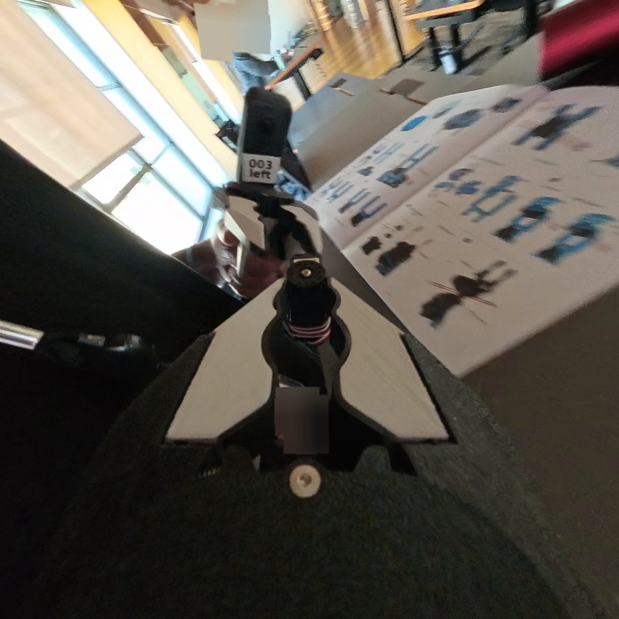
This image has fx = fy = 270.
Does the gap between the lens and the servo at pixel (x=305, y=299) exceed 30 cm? no
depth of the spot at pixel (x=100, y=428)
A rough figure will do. 19 cm
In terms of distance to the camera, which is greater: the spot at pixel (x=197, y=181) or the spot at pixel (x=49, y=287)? the spot at pixel (x=197, y=181)
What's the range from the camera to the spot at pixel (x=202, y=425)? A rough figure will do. 7 cm
